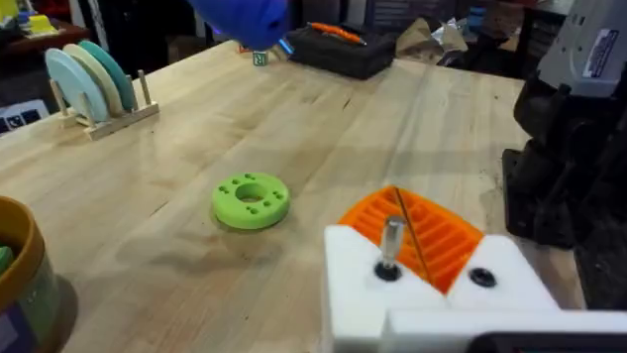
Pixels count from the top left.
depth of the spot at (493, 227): 42.7 cm
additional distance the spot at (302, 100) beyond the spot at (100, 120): 15.4 cm
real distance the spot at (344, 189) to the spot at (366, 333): 38.0 cm
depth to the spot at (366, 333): 9.0 cm
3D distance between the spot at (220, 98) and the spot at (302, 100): 15.5 cm
